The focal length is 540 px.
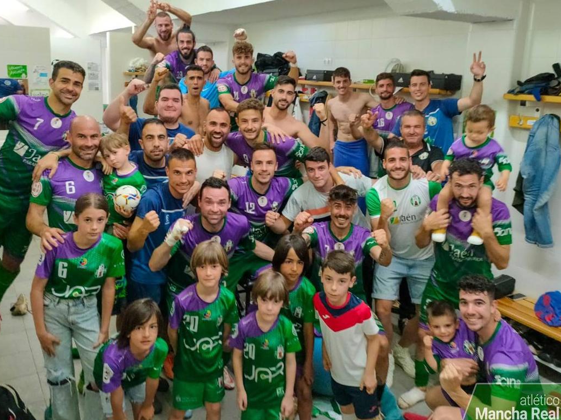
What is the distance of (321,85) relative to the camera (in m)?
6.14

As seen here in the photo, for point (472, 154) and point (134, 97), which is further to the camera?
point (134, 97)

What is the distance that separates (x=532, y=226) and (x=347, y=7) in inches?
125

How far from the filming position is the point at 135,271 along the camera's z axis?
127 inches

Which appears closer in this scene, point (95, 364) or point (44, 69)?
point (95, 364)

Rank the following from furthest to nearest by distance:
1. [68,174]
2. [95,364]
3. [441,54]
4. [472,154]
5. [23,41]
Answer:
[23,41]
[441,54]
[472,154]
[68,174]
[95,364]

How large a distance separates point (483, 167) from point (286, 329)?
1913 millimetres

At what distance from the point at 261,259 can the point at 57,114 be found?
5.03 ft

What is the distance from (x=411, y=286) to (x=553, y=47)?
6.84 ft

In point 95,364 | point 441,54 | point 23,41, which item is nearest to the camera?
point 95,364

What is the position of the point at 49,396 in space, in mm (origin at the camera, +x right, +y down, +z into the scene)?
(-1393, 1130, 3221)

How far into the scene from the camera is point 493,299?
8.36ft

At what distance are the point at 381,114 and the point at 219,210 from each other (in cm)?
230

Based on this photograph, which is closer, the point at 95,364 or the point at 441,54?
the point at 95,364

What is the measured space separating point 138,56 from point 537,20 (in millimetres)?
7723

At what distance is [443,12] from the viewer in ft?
13.1

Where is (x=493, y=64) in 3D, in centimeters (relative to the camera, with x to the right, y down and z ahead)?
(170, -116, 435)

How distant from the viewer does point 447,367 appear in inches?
95.2

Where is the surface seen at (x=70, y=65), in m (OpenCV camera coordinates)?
(-1.24, -0.85, 3.14)

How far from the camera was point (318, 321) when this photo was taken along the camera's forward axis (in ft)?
9.68

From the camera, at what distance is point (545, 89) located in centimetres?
398

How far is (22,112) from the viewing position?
3.19m

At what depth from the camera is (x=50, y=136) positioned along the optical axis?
325 cm
